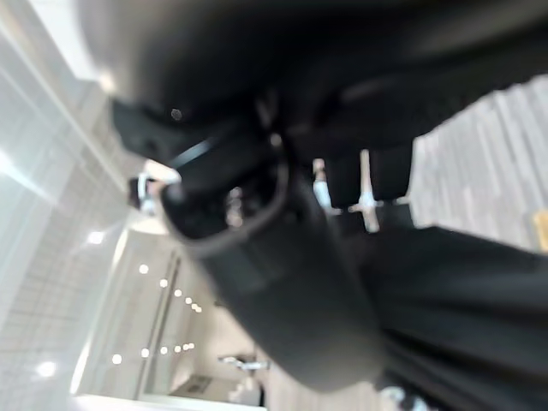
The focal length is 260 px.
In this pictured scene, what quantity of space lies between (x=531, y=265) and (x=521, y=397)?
4.4 centimetres

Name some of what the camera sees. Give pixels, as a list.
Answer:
- black garment [463, 300]

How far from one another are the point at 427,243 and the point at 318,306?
0.06 meters

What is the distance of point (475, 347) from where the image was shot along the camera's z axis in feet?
0.28

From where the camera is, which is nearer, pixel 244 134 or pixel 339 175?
pixel 244 134

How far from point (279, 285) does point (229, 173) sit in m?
0.04

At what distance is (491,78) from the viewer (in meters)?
0.06

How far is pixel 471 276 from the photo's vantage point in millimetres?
93

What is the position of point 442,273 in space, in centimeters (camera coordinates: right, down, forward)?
(6.3, 2.2, 9.7)

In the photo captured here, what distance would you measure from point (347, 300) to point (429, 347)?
0.04m

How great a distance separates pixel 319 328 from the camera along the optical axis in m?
0.09

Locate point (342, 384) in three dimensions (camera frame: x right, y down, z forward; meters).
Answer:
(0.028, 0.068, 0.105)

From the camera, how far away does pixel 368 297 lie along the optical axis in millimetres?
100

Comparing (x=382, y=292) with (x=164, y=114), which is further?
(x=382, y=292)

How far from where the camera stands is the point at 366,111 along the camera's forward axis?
62 mm

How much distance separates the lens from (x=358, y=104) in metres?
0.06

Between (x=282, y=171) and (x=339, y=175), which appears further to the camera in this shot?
(x=339, y=175)

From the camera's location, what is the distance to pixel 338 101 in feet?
0.20
